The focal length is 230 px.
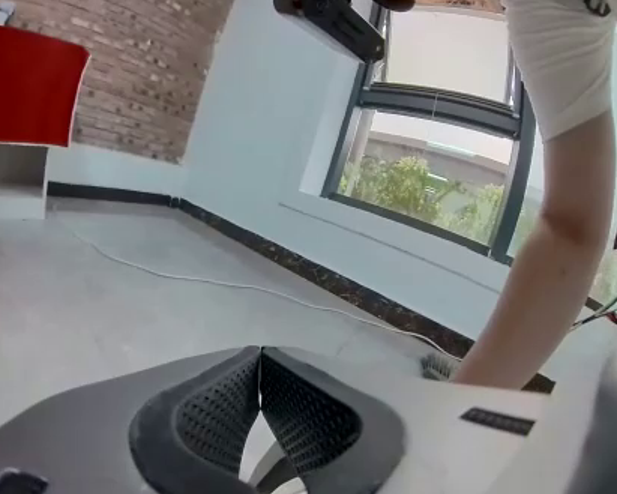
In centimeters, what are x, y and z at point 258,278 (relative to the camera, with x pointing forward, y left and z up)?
(87.7, 19.3, -12.7)

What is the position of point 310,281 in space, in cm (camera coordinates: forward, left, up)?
(104.5, -0.9, -15.9)

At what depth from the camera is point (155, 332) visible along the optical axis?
38.7 cm

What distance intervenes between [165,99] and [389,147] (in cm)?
154.3

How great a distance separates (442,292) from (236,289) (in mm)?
739

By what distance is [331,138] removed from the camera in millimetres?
1165

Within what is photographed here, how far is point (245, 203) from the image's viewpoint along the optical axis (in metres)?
1.244

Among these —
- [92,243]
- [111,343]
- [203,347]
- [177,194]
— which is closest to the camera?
[111,343]

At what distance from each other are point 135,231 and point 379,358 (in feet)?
3.522

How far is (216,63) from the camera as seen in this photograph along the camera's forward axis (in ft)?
4.441

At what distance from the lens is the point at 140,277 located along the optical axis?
0.543 meters

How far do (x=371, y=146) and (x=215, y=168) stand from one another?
100.1 centimetres

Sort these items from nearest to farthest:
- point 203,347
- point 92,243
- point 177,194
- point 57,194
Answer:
point 203,347, point 92,243, point 57,194, point 177,194

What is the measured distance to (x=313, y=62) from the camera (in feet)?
3.288

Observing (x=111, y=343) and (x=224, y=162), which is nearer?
(x=111, y=343)

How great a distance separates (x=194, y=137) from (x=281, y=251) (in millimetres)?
1196

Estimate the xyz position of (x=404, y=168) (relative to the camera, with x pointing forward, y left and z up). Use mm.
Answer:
(1213, -544, 424)

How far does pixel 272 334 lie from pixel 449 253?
2.227ft

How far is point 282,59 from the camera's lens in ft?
3.552

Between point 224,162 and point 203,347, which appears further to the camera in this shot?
point 224,162

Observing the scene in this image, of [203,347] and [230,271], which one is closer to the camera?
[203,347]

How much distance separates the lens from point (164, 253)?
2.484ft

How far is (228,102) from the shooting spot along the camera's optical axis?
1297 mm
